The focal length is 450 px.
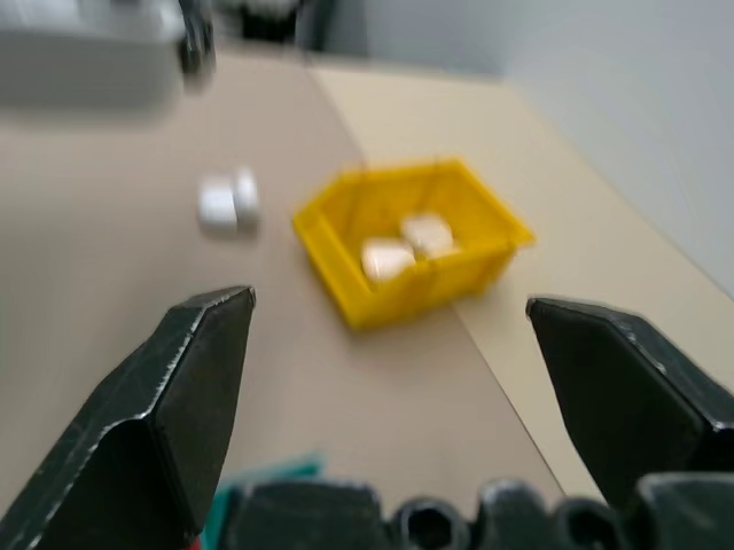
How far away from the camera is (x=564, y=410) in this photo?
0.086 m

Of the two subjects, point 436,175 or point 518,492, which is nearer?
point 518,492

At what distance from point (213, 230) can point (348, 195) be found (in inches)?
4.76

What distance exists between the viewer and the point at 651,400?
6.3cm

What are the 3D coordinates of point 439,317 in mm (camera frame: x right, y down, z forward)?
(66, 38, 388)

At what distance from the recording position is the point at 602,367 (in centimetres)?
7.3

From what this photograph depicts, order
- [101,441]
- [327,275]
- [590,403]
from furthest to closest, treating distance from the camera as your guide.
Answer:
[327,275] → [590,403] → [101,441]

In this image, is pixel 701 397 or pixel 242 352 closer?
pixel 701 397

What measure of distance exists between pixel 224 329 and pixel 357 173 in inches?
11.72

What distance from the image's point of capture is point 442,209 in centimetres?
44.7

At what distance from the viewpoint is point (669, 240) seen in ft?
1.922

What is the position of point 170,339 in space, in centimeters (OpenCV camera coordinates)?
(-2.9, 1.0, 6.7)

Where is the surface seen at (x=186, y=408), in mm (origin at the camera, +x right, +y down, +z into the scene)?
(-25, 19, 62)

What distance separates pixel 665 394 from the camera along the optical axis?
0.200 ft

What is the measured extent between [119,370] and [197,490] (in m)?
0.021

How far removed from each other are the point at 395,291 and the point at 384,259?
0.253 feet

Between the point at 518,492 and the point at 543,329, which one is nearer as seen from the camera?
the point at 518,492

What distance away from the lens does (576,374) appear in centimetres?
8.2

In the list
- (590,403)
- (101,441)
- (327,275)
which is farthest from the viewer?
(327,275)

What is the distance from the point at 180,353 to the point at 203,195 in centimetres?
37.2

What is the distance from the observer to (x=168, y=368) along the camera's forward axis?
0.062 meters

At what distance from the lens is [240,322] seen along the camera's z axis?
90mm
